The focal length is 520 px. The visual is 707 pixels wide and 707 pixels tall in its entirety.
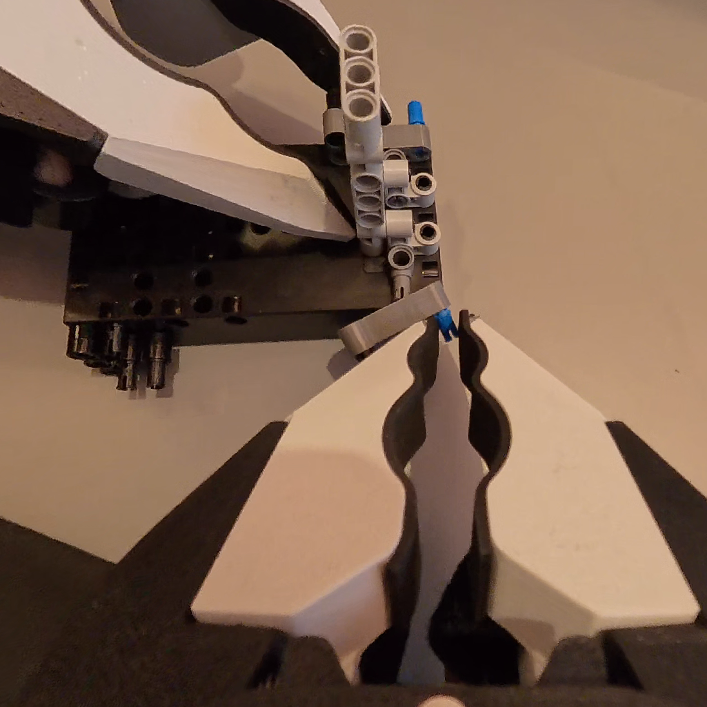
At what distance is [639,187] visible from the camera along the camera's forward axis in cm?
18.5

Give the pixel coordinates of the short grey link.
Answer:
[388,320]

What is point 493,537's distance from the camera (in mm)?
70

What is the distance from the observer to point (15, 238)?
19.5cm

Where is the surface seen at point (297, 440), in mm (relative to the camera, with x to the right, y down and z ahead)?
(-9, 15, 93)

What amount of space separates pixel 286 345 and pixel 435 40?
0.453ft

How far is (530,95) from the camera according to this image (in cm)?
20.0

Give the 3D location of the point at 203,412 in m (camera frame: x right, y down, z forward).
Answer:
(-0.044, 0.019, 0.174)

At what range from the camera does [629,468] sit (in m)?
0.08

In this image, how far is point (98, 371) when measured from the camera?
0.589ft

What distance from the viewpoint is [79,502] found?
0.17 m

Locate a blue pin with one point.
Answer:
(444, 325)

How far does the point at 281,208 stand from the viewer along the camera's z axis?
0.453ft

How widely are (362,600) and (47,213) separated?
0.551 ft
